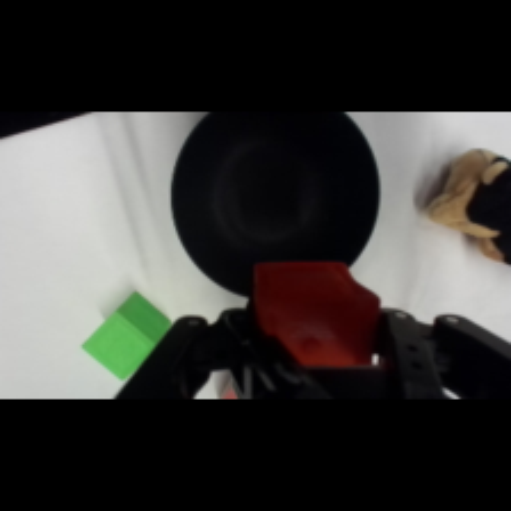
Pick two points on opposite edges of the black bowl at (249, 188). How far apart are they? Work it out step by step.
Actual size: about 17.4 cm
Edges: (174, 204), (377, 204)
Apparent size = 377 - 174 = 203 px
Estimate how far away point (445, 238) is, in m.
0.300
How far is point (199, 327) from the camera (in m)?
0.107
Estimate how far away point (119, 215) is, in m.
0.293
